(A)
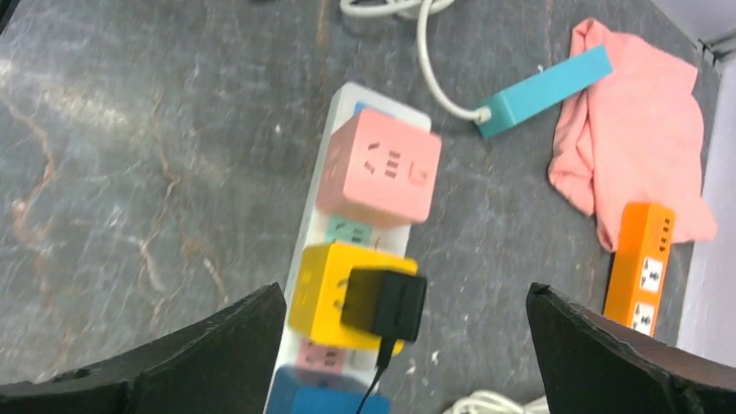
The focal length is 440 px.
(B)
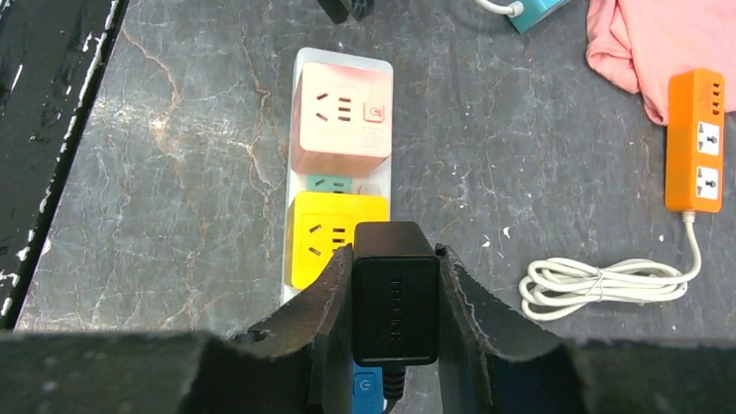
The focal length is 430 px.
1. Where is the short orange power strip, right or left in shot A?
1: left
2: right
2
